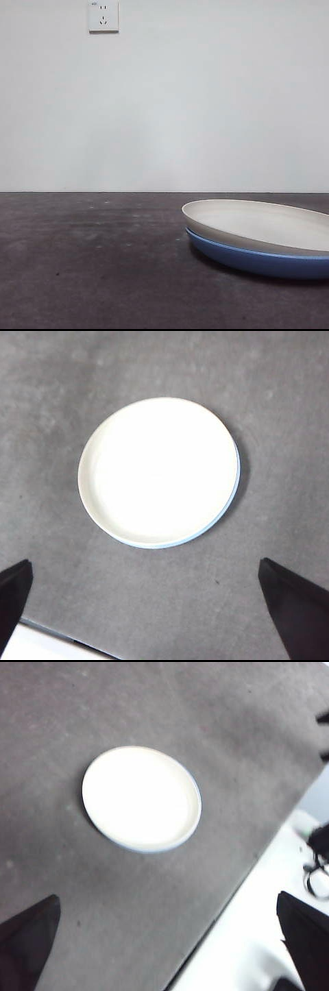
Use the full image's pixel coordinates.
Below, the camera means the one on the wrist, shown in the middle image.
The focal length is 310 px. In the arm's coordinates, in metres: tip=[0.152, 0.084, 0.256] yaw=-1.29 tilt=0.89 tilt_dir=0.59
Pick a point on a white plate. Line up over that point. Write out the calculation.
White plate: at (159, 471)
Where the gripper would land: (225, 620)
Offset right in the picture ≈ -0.064 m
Offset up in the picture ≈ 0.186 m
Picture right, in the arm's axes = (cos(yaw), sin(yaw)) = (cos(-1.29), sin(-1.29)) = (0.277, -0.961)
Picture up, in the arm's axes = (-sin(yaw), cos(yaw)) = (0.961, 0.277)
Move = offset right × picture right + offset up × picture up = -0.064 × (0.277, -0.961) + 0.186 × (0.961, 0.277) = (0.161, 0.113) m
New position = tip + move = (0.152, 0.084) + (0.161, 0.113) = (0.313, 0.197) m
Distance to move = √(0.161² + 0.113²) = 0.197 m
Already lined up (within 0.02 m)? 0.197 ≥ 0.02, so no
